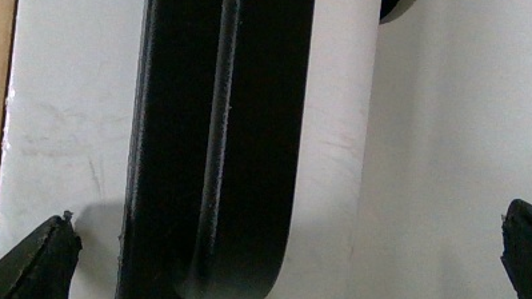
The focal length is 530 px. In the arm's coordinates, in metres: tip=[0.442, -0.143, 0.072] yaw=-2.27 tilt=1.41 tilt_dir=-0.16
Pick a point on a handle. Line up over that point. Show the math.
Handle: at (226, 62)
Where the gripper would land: (271, 206)
Gap right in the image ≈ 0.019 m, ignoring height (the point only appears left of the landing spot because of the viewpoint)
Gap up in the image ≈ 0.018 m
Image right, in the arm's axes = (cos(yaw), sin(yaw)) = (cos(-2.27), sin(-2.27)) = (-0.644, -0.765)
Image up, in the arm's axes = (-sin(yaw), cos(yaw)) = (0.765, -0.644)
Move = gap right * image right + gap up * image up = 0.019 * (-0.644, -0.765) + 0.018 * (0.765, -0.644) = (0.002, -0.026) m
Goal = tip + move = (0.442, -0.143) + (0.002, -0.026) = (0.444, -0.169) m
Length of the move = sqrt(0.002^2 + (-0.026)^2) = 0.026 m
Lined up before the move (within 0.02 m)? 0.026 >= 0.02, so no
